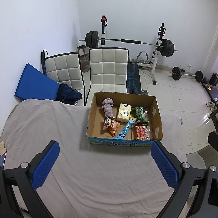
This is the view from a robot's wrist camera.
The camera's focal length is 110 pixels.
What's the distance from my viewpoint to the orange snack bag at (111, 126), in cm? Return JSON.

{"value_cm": 54.7}

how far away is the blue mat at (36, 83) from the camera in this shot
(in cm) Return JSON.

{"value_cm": 80.4}

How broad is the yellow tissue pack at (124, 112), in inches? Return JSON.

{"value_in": 2.5}

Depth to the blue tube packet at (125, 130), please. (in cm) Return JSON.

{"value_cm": 52.6}

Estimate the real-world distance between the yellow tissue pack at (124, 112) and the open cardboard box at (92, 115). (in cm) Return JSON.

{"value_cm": 16.2}

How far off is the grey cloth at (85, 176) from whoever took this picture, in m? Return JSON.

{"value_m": 0.406}

